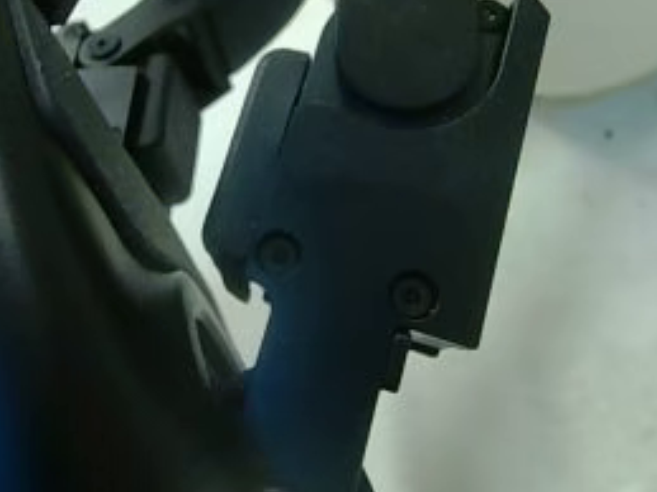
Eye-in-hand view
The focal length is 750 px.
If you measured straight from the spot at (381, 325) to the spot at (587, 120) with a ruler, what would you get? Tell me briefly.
Measured in 3D, the distance from the spot at (381, 325) to the spot at (587, 120) is 12.2cm.
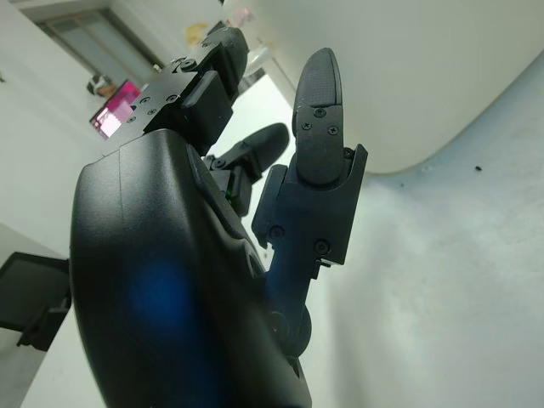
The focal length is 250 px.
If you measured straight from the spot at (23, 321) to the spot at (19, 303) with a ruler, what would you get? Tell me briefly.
Measured in 3D, the distance from the spot at (23, 321) to the spot at (19, 303) is 9.7cm.
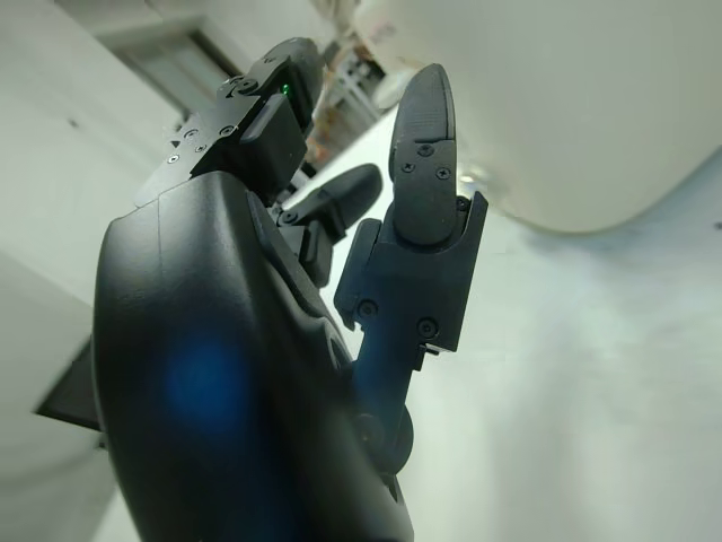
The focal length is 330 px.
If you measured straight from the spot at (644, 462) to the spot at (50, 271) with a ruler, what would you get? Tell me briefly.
Measured in 3D, the distance from the spot at (644, 462) to the spot at (50, 271) is 207.3cm.
